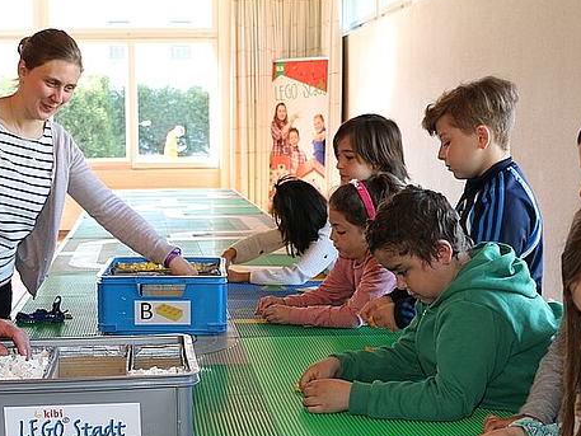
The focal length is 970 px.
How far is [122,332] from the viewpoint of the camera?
2.14 meters

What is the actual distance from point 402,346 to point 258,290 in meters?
1.03

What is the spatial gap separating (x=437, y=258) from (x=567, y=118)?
2612 millimetres

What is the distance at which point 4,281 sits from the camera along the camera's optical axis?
250 centimetres

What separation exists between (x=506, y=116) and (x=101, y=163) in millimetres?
7339

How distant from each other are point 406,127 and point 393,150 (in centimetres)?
384

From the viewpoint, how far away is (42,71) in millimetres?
2254

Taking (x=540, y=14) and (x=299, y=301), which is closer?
(x=299, y=301)

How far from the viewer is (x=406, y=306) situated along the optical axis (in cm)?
219

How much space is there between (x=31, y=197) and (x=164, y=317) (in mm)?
503

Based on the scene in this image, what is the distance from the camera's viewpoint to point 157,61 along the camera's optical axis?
9281mm

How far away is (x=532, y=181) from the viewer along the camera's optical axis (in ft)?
14.9

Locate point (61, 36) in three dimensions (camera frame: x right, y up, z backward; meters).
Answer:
(-0.55, 0.44, -2.31)

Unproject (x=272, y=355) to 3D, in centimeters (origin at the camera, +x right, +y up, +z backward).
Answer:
(-4, -29, -205)

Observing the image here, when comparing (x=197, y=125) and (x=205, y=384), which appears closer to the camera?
(x=205, y=384)

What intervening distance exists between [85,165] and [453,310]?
1272 mm

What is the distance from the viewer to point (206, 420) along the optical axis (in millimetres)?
1596

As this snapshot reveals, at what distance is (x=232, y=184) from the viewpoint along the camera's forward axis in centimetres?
936

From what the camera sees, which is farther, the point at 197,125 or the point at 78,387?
the point at 197,125

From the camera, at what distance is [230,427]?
5.11 feet

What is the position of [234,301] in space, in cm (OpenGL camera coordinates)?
(-16, -23, -268)

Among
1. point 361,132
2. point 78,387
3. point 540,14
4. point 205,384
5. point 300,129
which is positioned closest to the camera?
point 78,387

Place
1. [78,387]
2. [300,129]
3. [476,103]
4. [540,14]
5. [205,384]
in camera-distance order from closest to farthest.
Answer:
[78,387] < [205,384] < [476,103] < [540,14] < [300,129]
